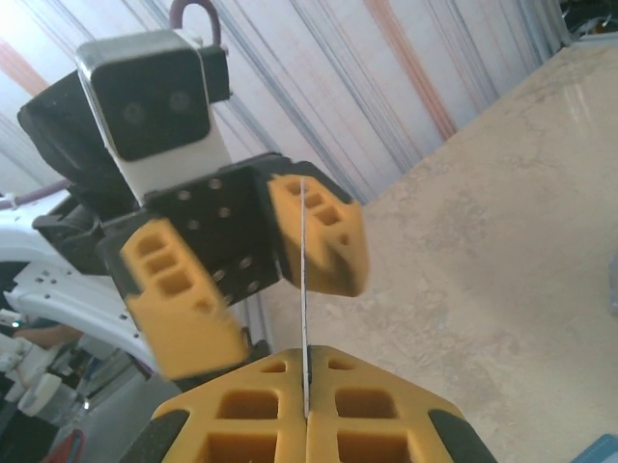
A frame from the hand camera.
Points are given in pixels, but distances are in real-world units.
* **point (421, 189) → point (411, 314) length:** 10.1 in.
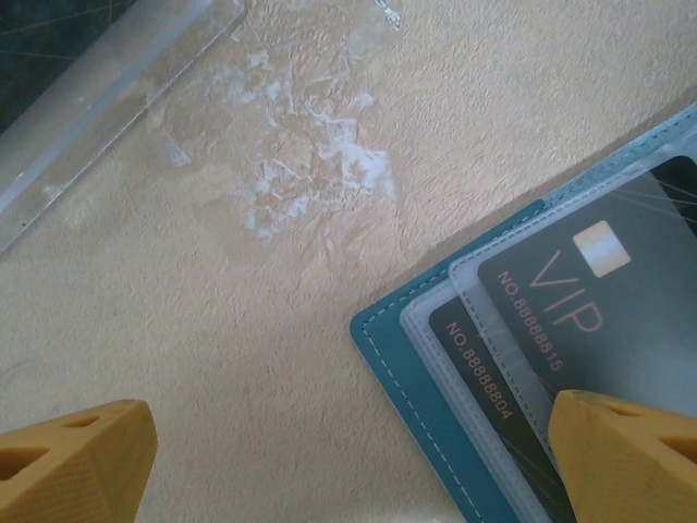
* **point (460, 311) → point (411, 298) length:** 0.5 in.
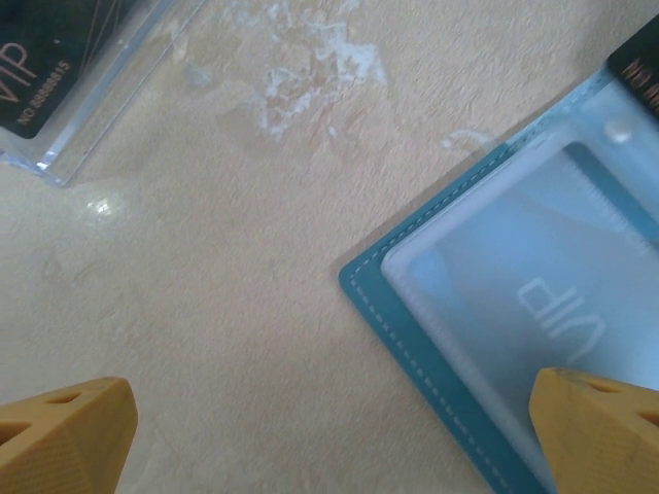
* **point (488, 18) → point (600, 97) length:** 1.5 in.
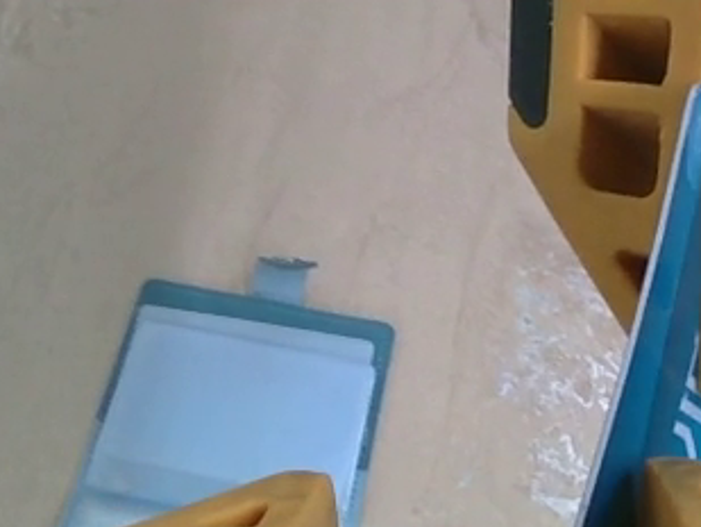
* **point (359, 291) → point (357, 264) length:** 0.5 in.
